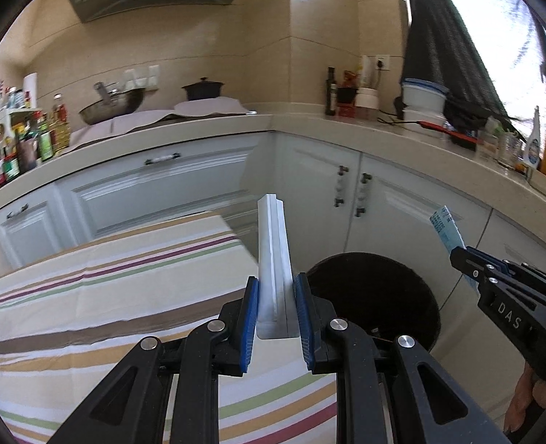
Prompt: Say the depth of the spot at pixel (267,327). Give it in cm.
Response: 10.3 cm.

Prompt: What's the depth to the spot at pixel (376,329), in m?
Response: 0.436 m.

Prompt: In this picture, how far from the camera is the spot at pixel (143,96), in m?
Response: 0.711 m.

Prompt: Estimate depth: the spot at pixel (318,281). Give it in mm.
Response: 414 mm.

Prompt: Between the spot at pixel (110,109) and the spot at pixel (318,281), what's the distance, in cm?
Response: 89.2 cm.

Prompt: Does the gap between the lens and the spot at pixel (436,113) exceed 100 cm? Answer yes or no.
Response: No.

